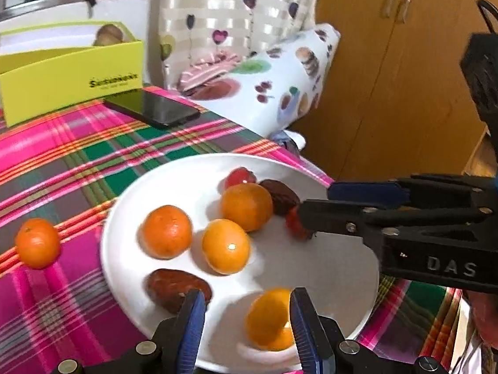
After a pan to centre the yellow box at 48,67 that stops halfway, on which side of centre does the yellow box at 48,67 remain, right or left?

Left.

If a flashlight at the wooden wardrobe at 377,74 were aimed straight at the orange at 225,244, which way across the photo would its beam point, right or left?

Left.

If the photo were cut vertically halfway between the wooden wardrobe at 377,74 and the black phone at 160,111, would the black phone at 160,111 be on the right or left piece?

Left.

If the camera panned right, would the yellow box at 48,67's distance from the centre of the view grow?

Yes.

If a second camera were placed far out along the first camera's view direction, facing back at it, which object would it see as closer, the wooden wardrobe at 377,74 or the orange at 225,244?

The wooden wardrobe.

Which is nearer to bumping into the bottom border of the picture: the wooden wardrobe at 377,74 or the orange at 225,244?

The orange.

